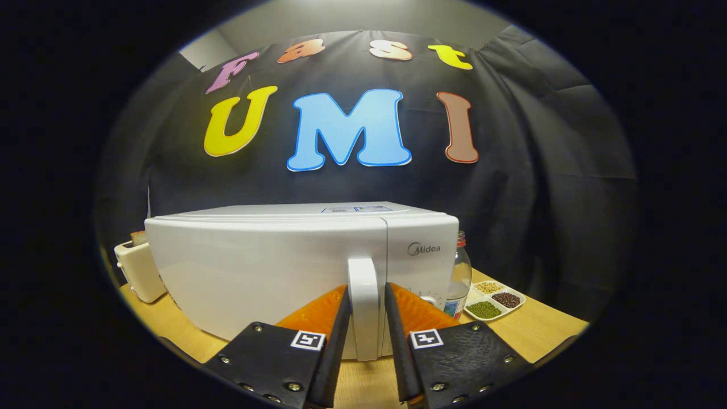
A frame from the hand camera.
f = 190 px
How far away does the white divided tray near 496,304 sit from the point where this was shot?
10.6 inches
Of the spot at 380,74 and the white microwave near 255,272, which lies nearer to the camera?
the white microwave near 255,272
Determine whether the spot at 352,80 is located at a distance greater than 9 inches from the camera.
yes
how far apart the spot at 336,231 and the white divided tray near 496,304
14.6 inches
